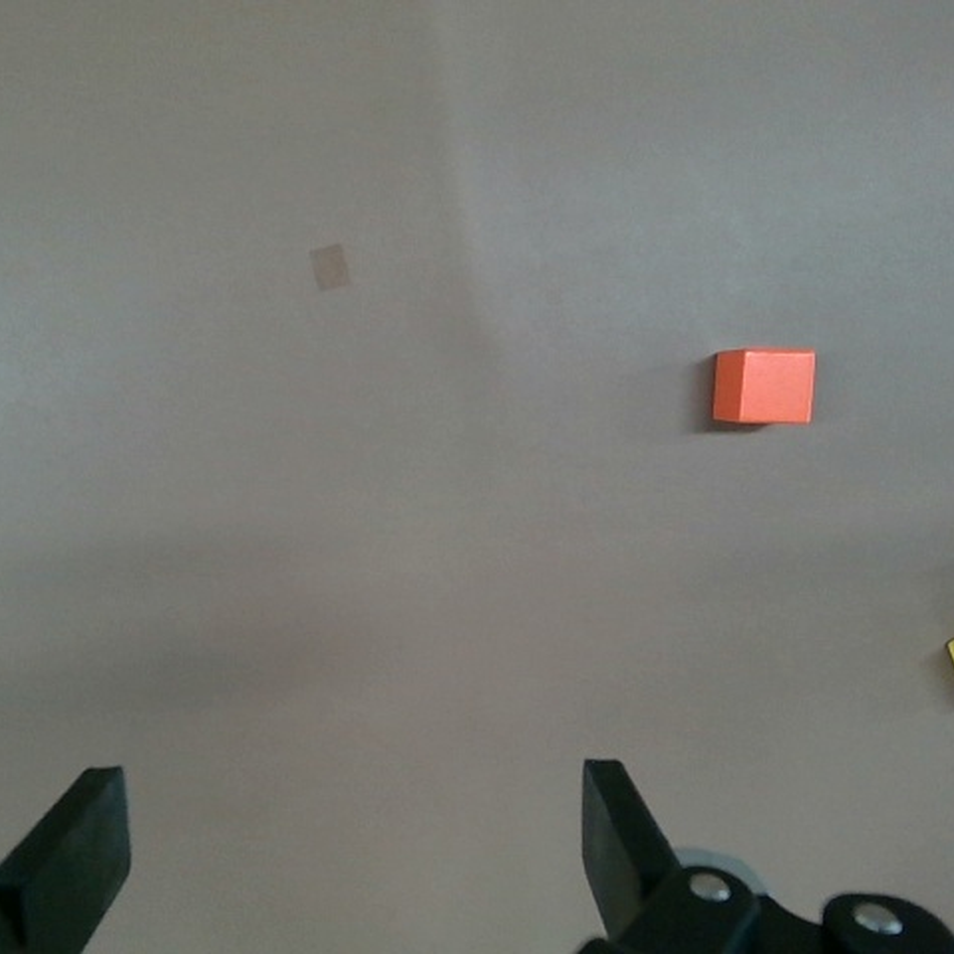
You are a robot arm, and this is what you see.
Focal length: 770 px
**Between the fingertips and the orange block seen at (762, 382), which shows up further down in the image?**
the fingertips

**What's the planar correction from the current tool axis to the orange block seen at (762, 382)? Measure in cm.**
24.6 centimeters to the right, 10.0 centimeters up

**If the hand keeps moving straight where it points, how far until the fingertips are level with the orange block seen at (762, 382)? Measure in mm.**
~358 millimeters

